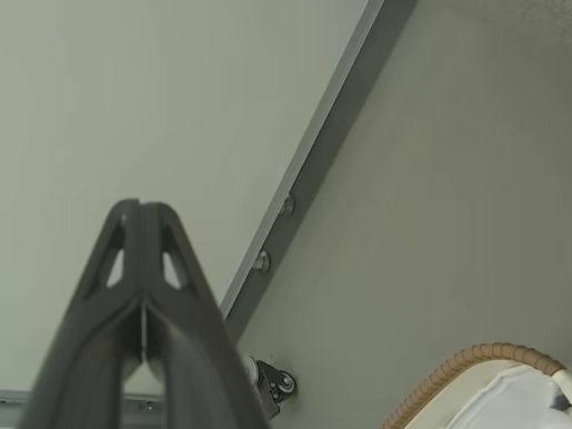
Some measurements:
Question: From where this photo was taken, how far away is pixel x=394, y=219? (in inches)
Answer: approximately 28.1 in

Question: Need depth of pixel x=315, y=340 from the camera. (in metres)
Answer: approximately 0.801 m

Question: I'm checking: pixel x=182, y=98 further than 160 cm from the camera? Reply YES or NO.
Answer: NO

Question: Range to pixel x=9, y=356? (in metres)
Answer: approximately 0.774 m

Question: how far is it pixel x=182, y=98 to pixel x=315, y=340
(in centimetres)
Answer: approximately 38.2 cm

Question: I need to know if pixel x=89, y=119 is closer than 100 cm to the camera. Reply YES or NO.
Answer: YES

